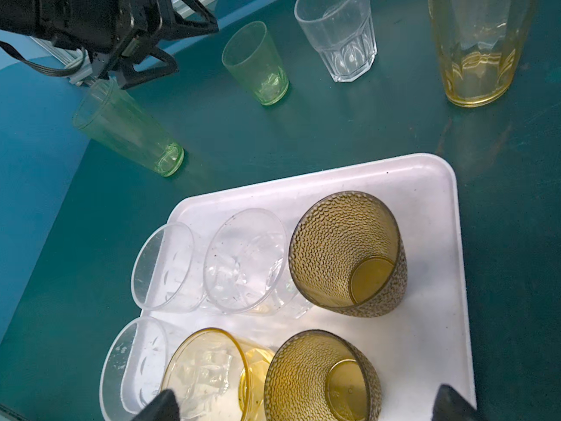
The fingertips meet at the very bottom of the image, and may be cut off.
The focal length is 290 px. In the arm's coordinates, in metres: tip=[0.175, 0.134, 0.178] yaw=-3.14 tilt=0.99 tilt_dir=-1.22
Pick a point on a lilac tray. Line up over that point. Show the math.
Lilac tray: at (433, 277)
Spot straight below the gripper: (371, 403)
Gap right in the picture ≈ 0.045 m
Gap up in the picture ≈ 0.091 m
Picture right, in the arm's axes = (cos(yaw), sin(yaw)) = (cos(-3.14), sin(-3.14)) = (-1.000, -0.002)
Picture up, in the arm's axes = (-sin(yaw), cos(yaw)) = (0.002, -1.000)
Move = gap right × picture right + gap up × picture up = 0.045 × (-1.000, -0.002) + 0.091 × (0.002, -1.000) = (-0.045, -0.091) m
Target = tip + move = (0.175, 0.134) + (-0.045, -0.091) = (0.130, 0.043) m
Distance to move = √((-0.045)² + (-0.091)²) = 0.102 m
Lined up already (within 0.02 m)? 0.102 ≥ 0.02, so no
